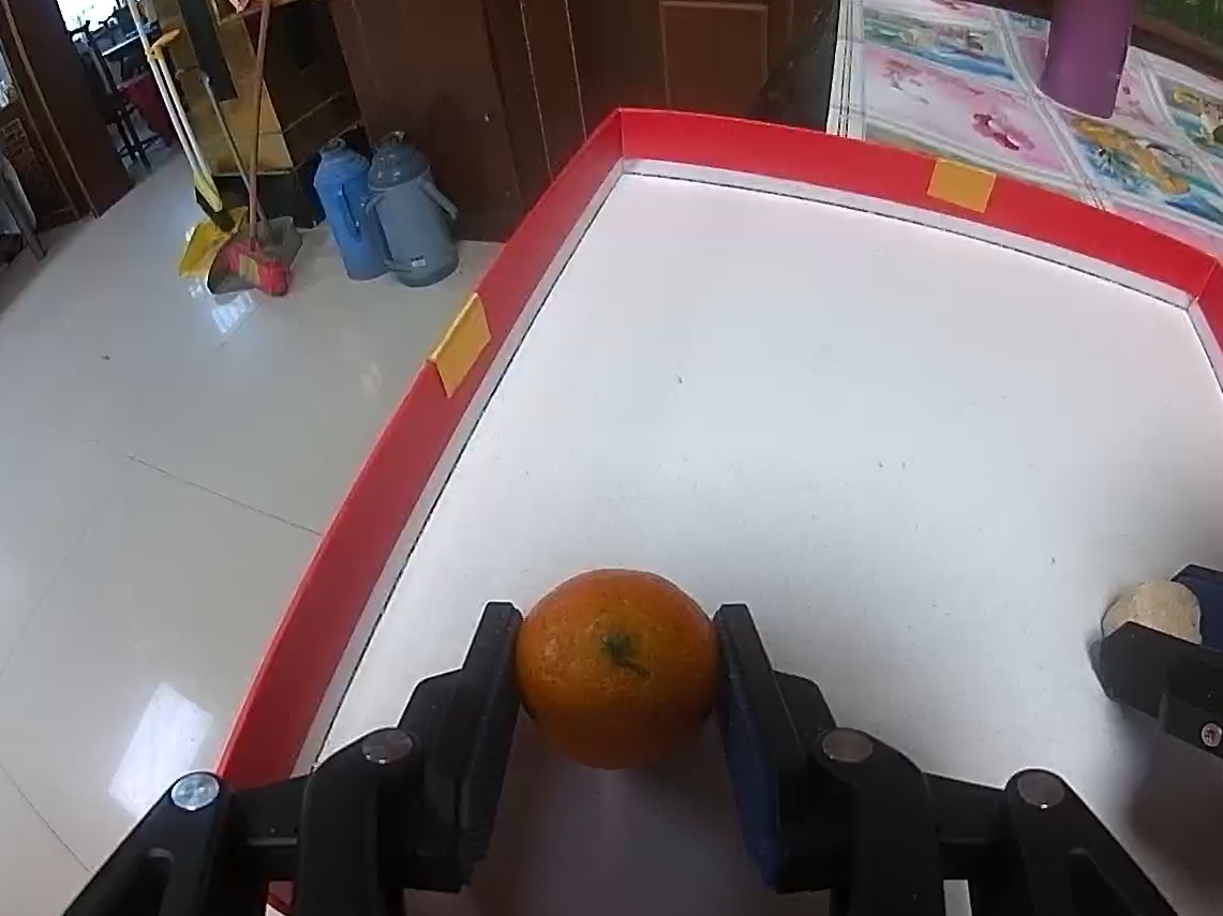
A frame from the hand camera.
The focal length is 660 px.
Prompt: Once the image is turned upside down by a half-turn rotation, is the tall purple flask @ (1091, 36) on the left or right of the orange @ (614, 650)?
Response: left

Prompt: In the camera image, is it false that the orange @ (614, 650) isn't on the tall purple flask's left?
Response: yes

Prompt: Suppose the gripper picks items starting from the bottom of the frame and working up. Which of the tall purple flask or the orange @ (614, 650) does it pick second?
Response: the tall purple flask

Prompt: When handing tools across in bottom-to-top image order, which of the tall purple flask or the orange @ (614, 650) passes over last?
Response: the tall purple flask

